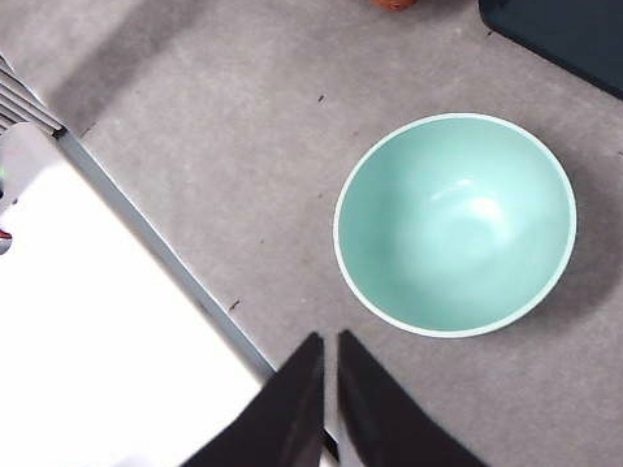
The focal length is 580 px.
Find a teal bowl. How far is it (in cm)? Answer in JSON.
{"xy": [457, 219], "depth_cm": 34.8}
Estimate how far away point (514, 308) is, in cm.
26.1
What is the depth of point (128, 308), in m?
0.410
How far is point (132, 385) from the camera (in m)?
0.385
